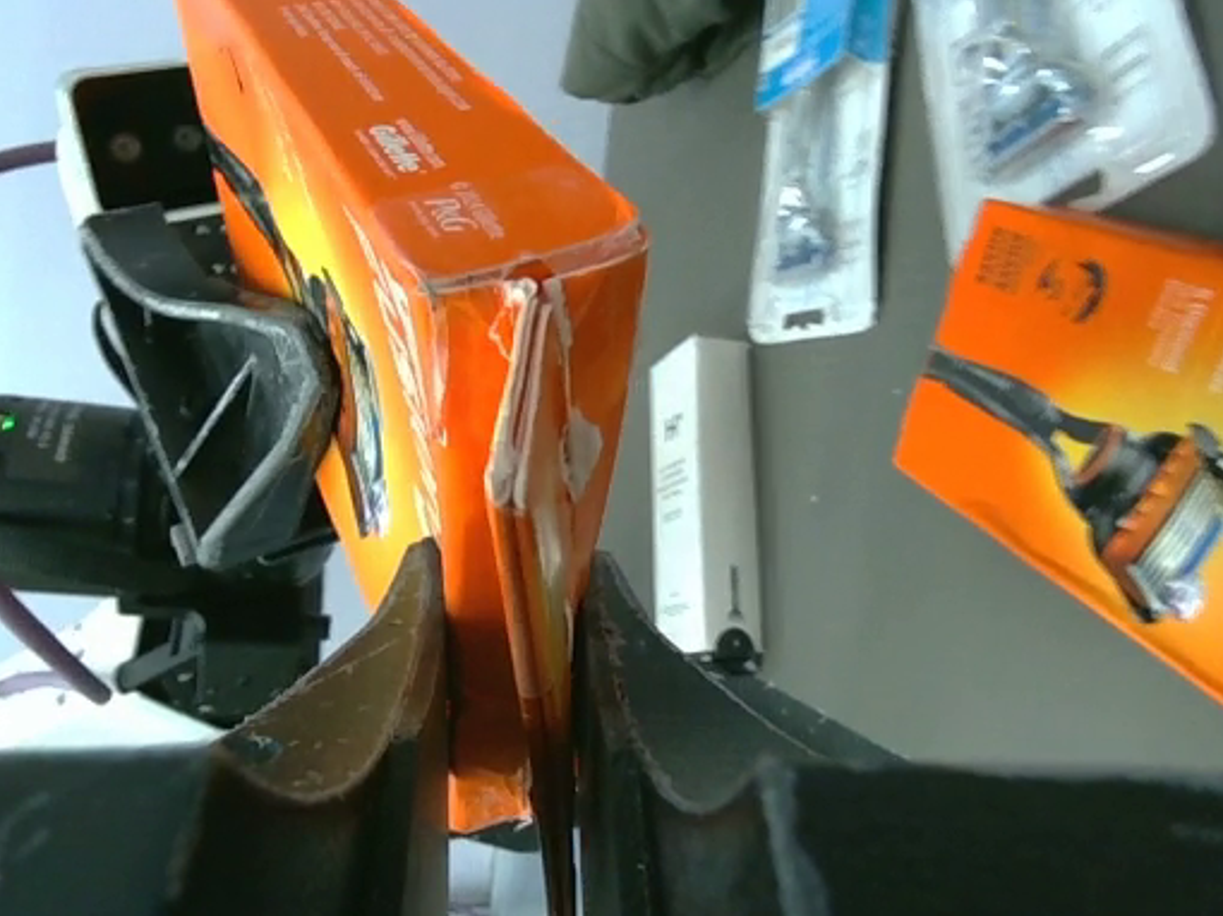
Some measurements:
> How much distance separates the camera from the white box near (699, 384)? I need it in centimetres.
49.0
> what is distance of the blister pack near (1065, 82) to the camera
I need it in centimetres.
30.3
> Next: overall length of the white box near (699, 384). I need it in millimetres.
163
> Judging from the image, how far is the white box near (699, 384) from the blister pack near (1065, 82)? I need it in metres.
0.226
